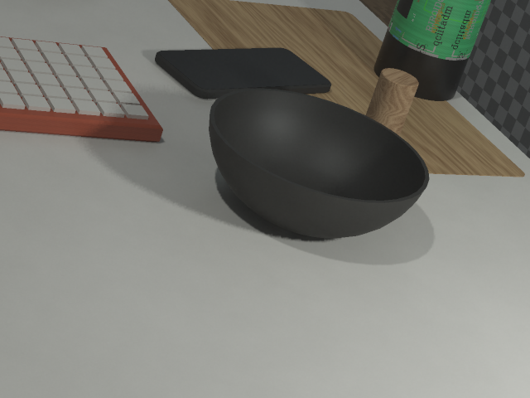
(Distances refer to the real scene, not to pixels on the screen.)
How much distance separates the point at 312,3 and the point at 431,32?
0.634 ft

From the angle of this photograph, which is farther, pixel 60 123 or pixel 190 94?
pixel 190 94

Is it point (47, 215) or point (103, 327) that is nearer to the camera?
point (103, 327)

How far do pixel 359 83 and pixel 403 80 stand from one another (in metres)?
0.205

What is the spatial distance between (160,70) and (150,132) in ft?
0.457

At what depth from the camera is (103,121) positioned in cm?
119.0

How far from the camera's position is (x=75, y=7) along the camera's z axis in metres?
1.399

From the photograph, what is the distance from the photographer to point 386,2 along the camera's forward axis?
12.837 ft

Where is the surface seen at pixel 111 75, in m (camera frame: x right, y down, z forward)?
(-0.116, -0.093, 1.257)

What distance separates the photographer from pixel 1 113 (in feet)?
3.784

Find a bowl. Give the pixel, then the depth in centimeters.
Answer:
(314,161), 123.2 centimeters

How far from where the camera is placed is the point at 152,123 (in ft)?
3.970

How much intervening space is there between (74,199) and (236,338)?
0.166 meters

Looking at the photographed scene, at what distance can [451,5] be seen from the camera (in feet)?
4.628

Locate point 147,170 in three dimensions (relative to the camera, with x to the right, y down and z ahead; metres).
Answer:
(-0.082, -0.020, 1.174)

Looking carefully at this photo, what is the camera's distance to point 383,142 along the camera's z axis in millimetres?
1222

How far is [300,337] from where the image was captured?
1.035 meters

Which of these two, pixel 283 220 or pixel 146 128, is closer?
pixel 283 220
